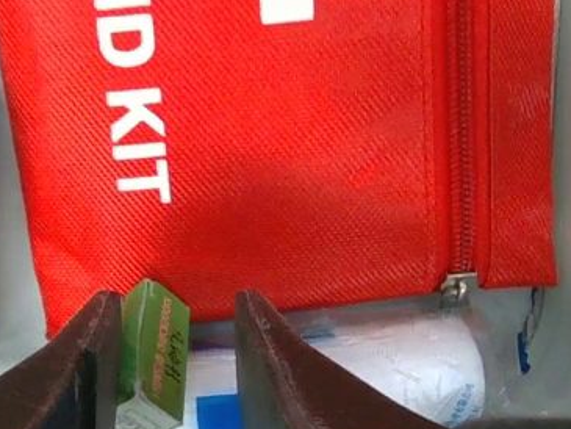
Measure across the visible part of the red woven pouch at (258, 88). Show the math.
True size ≈ 13.1 cm
Endpoints: (5, 88), (553, 88)
Apparent size = 553 - 5 = 548 px
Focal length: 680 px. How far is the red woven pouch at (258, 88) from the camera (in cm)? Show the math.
Depth = focal length * true size / apparent size = 680 * 13.1 / 548 = 16.3 cm
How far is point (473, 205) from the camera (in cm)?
16.6
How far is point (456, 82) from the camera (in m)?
0.16
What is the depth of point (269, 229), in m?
0.17
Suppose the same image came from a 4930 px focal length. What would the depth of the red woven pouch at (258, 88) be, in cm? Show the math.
Depth = focal length * true size / apparent size = 4930 * 13.1 / 548 = 117.9 cm
